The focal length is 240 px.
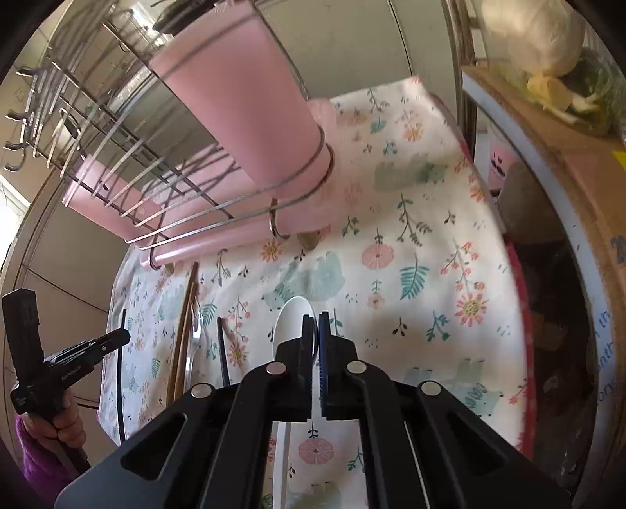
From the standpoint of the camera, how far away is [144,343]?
23.5 cm

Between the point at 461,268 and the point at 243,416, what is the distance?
144 mm

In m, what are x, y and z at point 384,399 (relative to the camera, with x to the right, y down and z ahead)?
(0.021, 0.043, 0.063)

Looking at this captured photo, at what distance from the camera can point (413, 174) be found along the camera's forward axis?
178 millimetres

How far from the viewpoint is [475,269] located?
12.7cm

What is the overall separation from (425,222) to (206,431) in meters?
0.172

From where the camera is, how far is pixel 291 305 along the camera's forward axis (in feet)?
0.557

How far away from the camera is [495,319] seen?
10.9cm

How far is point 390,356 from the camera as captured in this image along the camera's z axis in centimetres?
13.3

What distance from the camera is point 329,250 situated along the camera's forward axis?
0.606 feet

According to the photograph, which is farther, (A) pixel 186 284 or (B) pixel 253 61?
(A) pixel 186 284

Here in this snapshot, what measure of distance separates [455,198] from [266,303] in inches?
6.51

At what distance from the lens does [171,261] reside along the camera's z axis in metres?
0.229

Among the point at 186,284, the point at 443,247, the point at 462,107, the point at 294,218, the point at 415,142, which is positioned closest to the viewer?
the point at 443,247

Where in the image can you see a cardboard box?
(567, 165)

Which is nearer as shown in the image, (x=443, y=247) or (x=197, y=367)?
(x=443, y=247)

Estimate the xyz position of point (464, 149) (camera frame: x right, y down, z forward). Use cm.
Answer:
(12.9, -9.3, 16.2)

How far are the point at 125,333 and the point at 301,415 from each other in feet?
0.833
